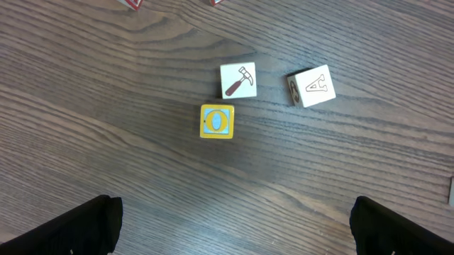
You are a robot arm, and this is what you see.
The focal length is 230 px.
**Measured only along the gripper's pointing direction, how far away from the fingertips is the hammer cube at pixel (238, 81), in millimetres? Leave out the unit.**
127

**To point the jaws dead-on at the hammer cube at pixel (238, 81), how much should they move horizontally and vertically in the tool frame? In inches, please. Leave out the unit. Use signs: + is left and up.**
-0.4, 0.8

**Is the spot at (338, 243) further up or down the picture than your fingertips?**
down

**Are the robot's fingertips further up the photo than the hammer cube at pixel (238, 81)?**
no

